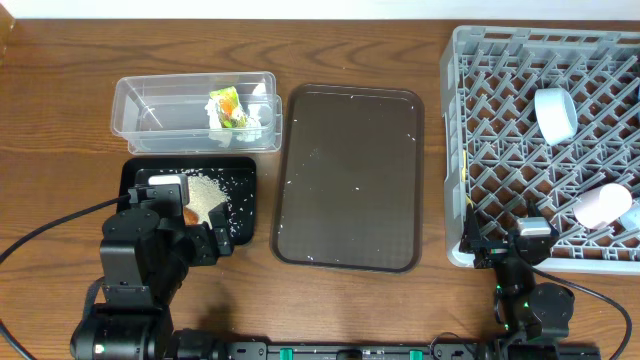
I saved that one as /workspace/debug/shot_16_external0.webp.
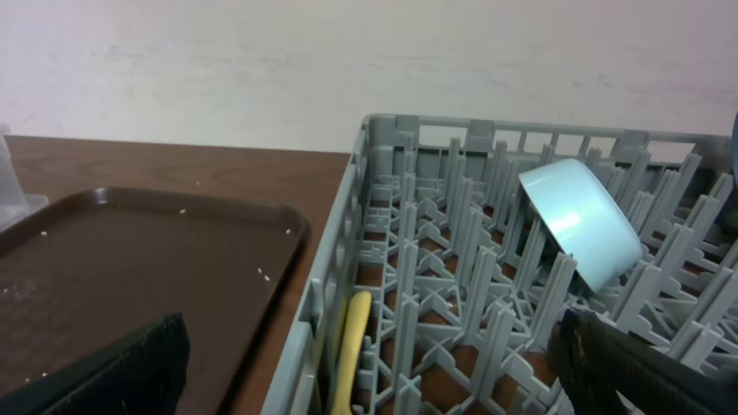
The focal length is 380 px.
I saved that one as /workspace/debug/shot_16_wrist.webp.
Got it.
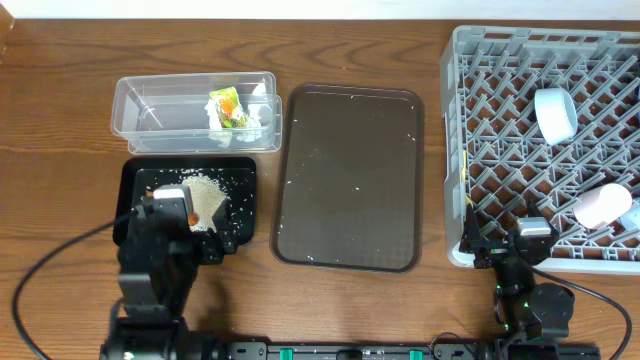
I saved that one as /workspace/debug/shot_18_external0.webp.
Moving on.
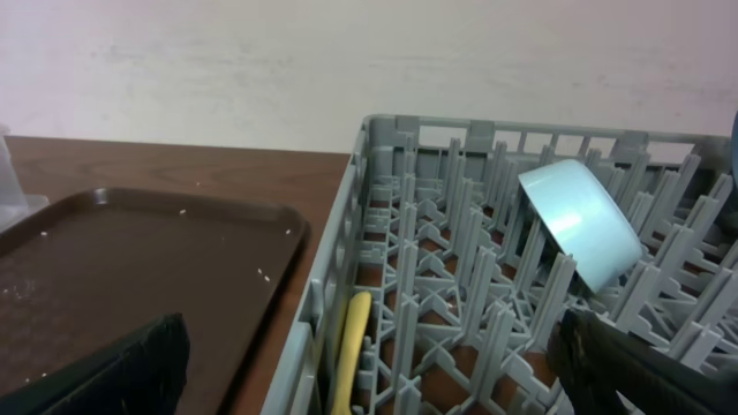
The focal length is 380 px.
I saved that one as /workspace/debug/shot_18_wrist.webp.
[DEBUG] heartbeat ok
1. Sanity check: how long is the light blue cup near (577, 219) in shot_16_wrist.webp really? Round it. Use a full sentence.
In the real world, the longest dimension of the light blue cup near (577, 219) in shot_16_wrist.webp is about 10 centimeters.
